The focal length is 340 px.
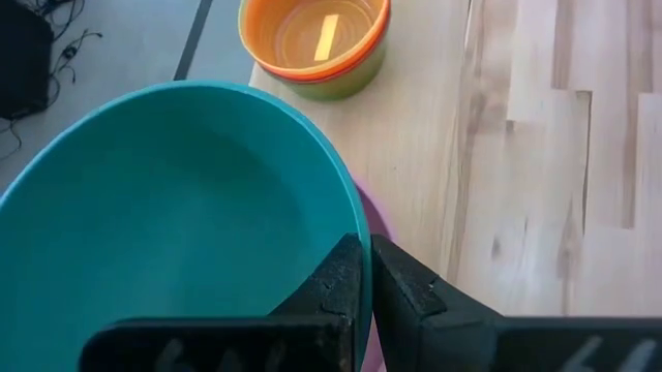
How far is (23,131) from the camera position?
188.8 centimetres

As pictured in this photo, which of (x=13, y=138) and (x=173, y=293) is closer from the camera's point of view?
(x=173, y=293)

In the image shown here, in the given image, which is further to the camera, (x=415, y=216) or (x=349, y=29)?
(x=349, y=29)

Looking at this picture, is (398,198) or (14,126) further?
(14,126)

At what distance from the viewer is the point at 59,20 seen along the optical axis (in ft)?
6.713

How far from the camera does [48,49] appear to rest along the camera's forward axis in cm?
195.9

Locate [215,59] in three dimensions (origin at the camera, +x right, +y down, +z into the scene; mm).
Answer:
(-584, -643, 1645)

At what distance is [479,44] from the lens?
433 millimetres

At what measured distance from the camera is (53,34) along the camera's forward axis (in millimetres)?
2025

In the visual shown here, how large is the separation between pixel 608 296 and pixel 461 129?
231mm

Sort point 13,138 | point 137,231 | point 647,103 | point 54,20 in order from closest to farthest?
point 137,231 < point 647,103 < point 13,138 < point 54,20

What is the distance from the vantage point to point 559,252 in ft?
1.164

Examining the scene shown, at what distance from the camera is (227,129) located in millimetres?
144

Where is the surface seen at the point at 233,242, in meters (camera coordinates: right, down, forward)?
(-0.051, 0.027, 0.169)

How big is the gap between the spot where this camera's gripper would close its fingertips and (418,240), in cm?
15.5

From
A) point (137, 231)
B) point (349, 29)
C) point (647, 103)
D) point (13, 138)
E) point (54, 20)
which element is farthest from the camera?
point (54, 20)

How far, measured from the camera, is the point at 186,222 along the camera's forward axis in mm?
168

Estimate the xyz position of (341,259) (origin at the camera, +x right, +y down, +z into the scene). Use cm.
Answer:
(0.2, 1.8, 8.4)

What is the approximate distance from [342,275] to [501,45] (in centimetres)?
45.6

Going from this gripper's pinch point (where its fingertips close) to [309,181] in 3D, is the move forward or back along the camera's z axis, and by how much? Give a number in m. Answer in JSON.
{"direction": "forward", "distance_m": 0.031}

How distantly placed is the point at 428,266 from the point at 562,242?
8.07 inches

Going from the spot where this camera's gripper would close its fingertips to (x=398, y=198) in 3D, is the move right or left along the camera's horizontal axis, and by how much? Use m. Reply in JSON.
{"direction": "right", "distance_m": 0.041}

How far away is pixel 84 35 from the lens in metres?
1.954

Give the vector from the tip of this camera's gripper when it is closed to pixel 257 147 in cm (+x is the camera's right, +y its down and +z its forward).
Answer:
(-4.4, -3.7, 3.6)

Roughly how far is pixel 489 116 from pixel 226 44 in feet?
5.154

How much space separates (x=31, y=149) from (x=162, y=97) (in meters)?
2.354

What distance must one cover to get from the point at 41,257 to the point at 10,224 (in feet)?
0.058
